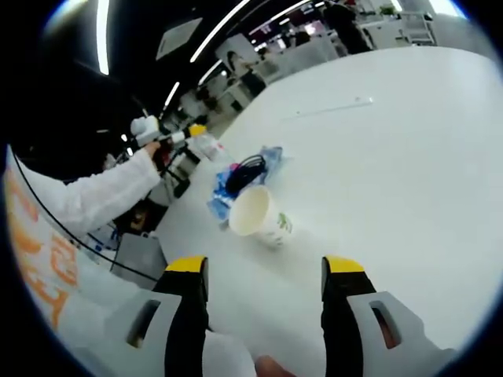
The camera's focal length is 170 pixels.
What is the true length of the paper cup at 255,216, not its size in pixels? 9.0 centimeters.
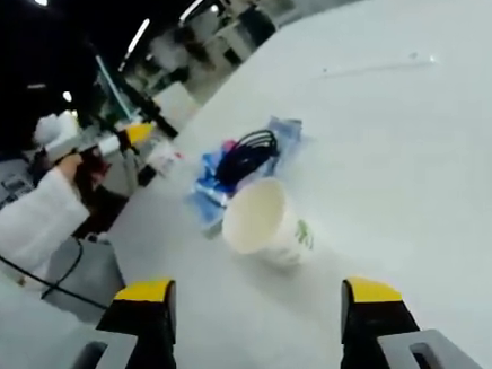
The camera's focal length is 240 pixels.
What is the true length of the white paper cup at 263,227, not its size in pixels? 8.5 centimeters.
